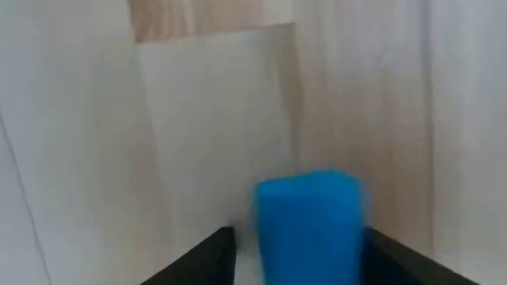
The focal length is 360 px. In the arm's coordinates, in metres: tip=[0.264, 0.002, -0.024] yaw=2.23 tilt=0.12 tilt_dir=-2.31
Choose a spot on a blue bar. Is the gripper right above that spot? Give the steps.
Blue bar: pixel (308, 241)
Spot straight below the gripper: (299, 244)
Error right in the image ≈ 0.000 m
Error up in the image ≈ 0.009 m
Image right, in the arm's axes = (cos(yaw), sin(yaw)) = (cos(2.23), sin(2.23)) = (-0.612, 0.790)
Image up, in the arm's axes = (-sin(yaw), cos(yaw)) = (-0.790, -0.612)
Move = error right × image right + error up × image up = 0.000 × (-0.612, 0.790) + 0.009 × (-0.790, -0.612) = (-0.007, -0.006) m
Target = tip + move = (0.264, 0.002) + (-0.007, -0.006) = (0.257, -0.004) m
Distance to move = √((-0.007)² + (-0.006)²) = 0.009 m
Lined up (within 0.02 m)? 0.009 < 0.02, so yes
